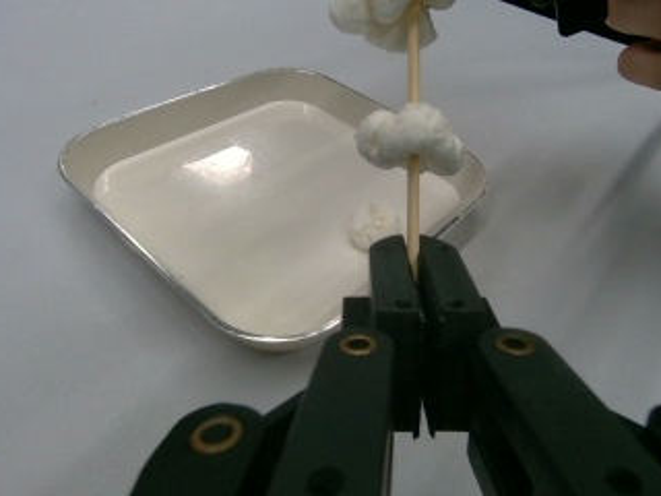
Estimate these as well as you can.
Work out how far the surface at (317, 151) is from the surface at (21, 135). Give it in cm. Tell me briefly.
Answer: ~14.7 centimetres
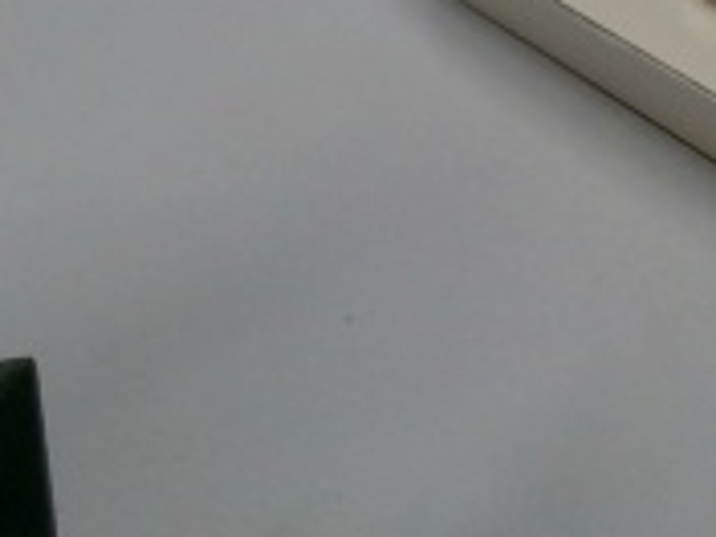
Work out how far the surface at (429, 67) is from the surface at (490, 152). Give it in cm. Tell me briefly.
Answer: ~3.2 centimetres
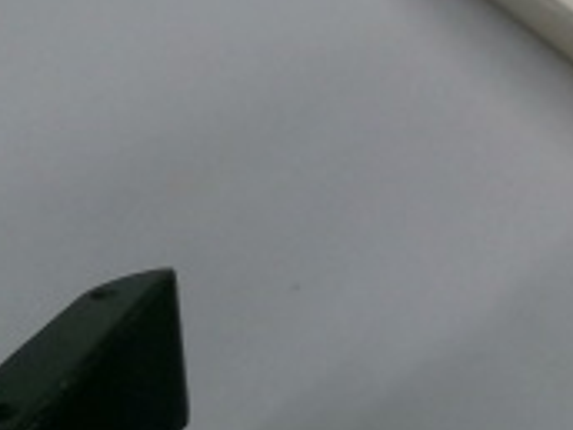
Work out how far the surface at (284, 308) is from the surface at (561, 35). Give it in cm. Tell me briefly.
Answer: ~9.3 centimetres
